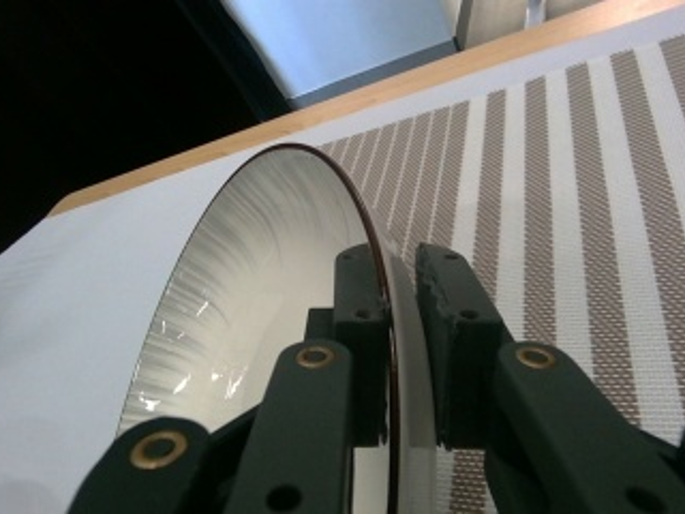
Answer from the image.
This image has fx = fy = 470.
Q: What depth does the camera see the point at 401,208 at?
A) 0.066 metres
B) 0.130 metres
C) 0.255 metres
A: C) 0.255 metres
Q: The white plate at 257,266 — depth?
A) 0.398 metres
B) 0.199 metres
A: B) 0.199 metres
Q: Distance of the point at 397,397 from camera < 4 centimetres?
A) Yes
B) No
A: B) No
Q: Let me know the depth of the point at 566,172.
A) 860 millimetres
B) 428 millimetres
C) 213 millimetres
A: C) 213 millimetres
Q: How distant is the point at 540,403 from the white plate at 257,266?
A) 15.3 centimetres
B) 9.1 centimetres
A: A) 15.3 centimetres
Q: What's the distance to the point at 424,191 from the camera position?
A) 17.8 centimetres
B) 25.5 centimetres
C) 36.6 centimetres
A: B) 25.5 centimetres
